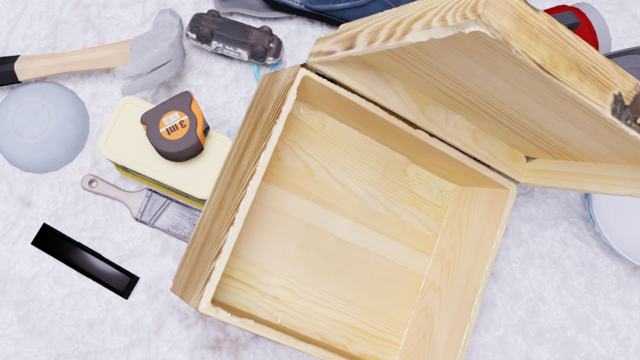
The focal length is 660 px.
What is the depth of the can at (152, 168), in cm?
69.0
